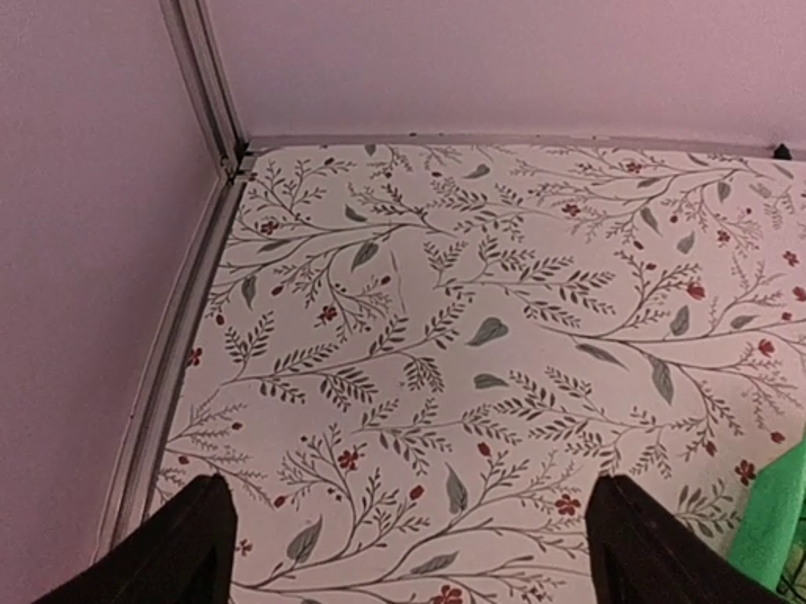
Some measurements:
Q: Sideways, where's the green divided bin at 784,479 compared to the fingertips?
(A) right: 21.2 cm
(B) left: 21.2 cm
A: (A)
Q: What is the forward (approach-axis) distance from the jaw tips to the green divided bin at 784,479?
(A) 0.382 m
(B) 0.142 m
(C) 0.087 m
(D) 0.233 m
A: (C)
